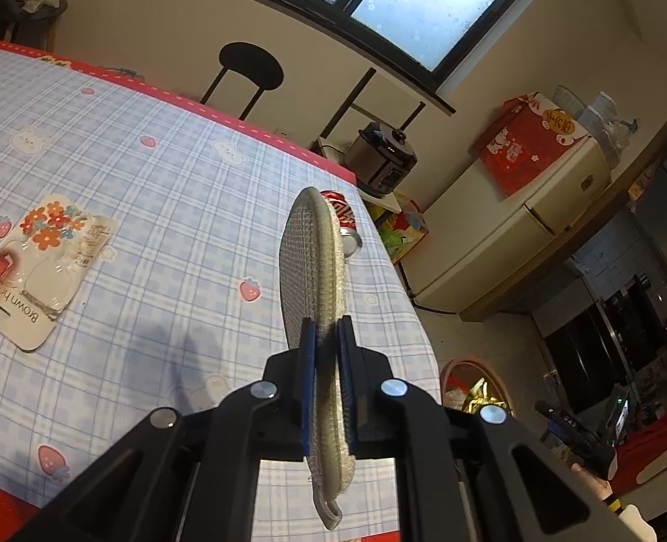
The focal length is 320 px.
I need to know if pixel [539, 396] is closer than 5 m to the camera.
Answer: Yes
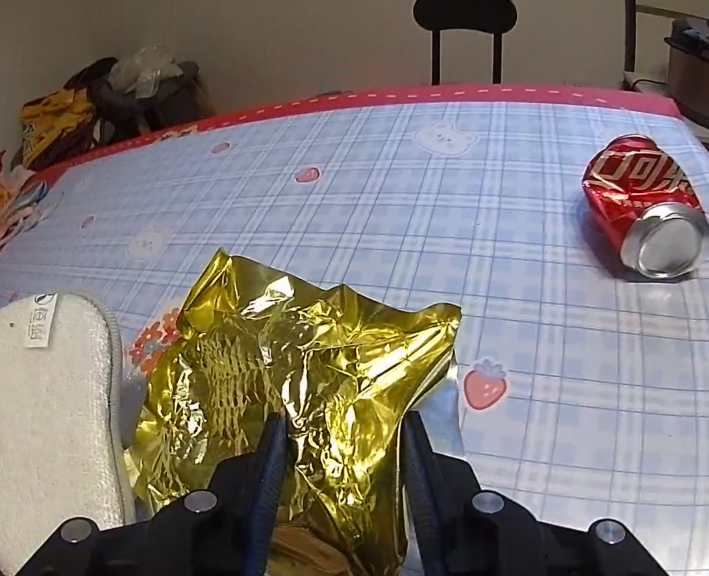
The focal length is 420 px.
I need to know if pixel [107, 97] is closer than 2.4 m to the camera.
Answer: Yes
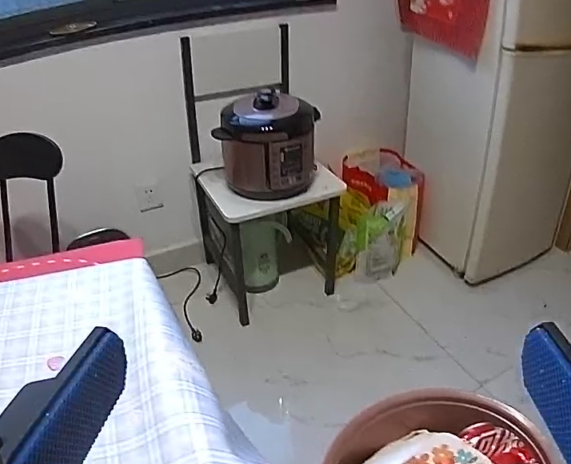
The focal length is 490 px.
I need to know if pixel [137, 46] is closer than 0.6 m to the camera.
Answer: No
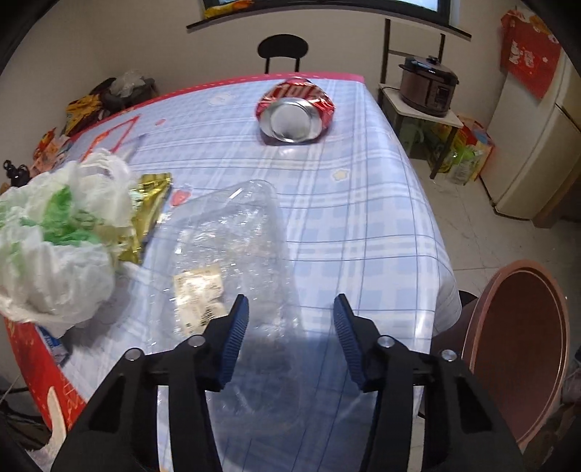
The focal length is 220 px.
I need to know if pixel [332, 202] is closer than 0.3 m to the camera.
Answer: Yes
